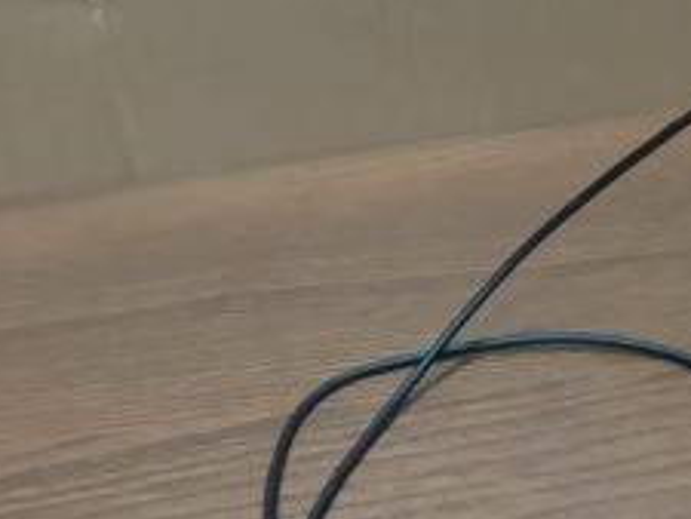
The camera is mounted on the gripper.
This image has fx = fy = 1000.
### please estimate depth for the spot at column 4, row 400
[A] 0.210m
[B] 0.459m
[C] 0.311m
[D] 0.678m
B

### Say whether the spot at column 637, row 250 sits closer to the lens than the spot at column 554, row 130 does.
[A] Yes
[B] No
A

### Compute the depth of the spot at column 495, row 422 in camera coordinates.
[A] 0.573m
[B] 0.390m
B

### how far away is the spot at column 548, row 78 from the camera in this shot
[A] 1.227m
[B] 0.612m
B

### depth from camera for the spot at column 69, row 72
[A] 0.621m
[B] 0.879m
A

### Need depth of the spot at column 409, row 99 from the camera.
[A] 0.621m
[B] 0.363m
A

